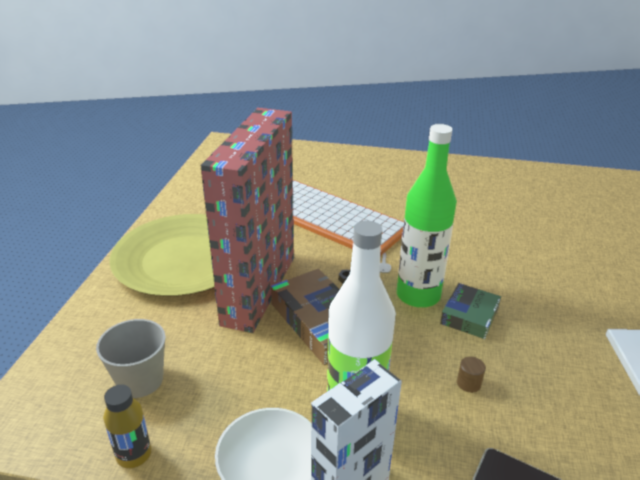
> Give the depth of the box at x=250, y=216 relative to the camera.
80 cm.
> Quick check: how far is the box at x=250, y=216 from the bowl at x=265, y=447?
30 cm.
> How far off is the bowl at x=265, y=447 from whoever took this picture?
73 cm.
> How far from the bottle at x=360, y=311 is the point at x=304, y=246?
48 cm.
